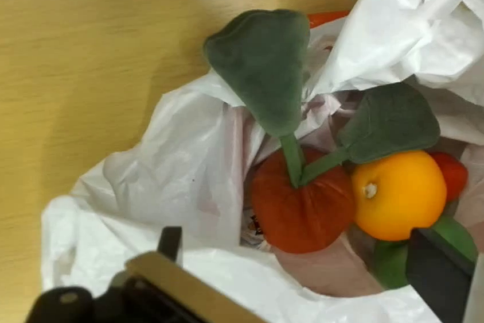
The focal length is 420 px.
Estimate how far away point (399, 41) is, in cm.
26.1
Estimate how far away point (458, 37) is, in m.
0.272
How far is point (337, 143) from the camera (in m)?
0.340
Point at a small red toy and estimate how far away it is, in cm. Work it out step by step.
Pixel: (451, 175)
Edges: (444, 153), (460, 194)
Size in the image = sqrt((460 - 444)^2 + (194 - 153)^2) = 44 px
Physical size ≈ 3.7 cm
Distance from the camera = focal length * physical size / size in the image = 420 * 3.7 / 44 = 35.3 cm
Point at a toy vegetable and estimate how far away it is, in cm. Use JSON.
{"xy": [302, 203], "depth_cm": 31.1}
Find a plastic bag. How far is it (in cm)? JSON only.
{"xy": [186, 175], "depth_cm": 35.6}
